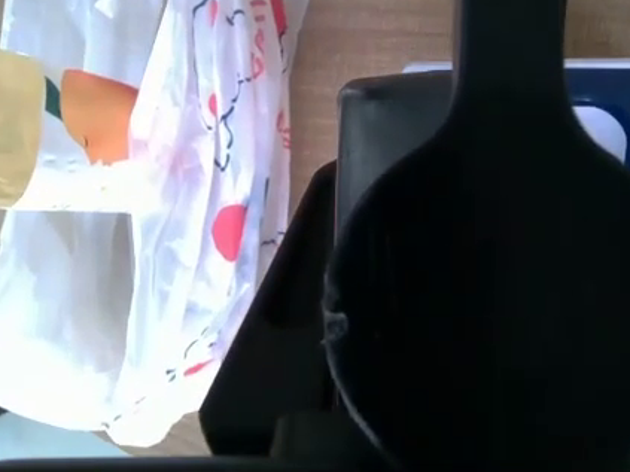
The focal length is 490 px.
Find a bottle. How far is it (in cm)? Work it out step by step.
Position in the image: (15, 122)
Edge pixels: (18, 207), (22, 55)
Size in the image = √((22 - 18)² + (207 - 55)²) = 152 px
Actual size ≈ 5.7 cm
Distance from the camera = focal length × actual size / size in the image = 490 × 5.7 / 152 = 18.4 cm
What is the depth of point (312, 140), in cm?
27.9
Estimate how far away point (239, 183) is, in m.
0.217
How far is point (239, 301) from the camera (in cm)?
23.8
